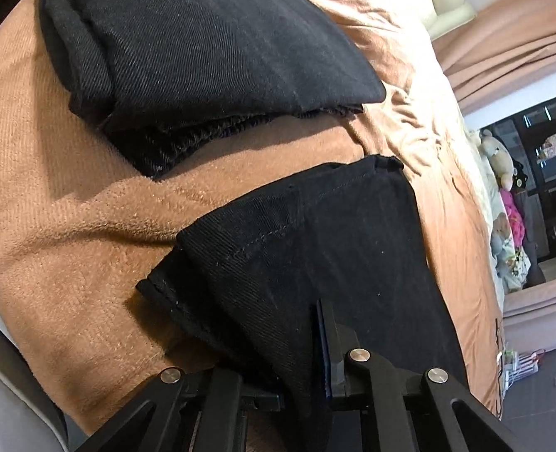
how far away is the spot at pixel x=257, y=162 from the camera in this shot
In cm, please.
That's 14.6 cm.
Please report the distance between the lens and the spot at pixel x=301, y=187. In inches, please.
Looks like 5.4 in.
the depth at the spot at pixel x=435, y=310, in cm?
Looks like 23.7 cm.
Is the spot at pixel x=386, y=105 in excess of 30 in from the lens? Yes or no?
No.
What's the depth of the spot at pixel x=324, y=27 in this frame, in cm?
20.3 cm from the camera.
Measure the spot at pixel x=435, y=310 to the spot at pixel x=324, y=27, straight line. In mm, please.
Roughly 330 mm.
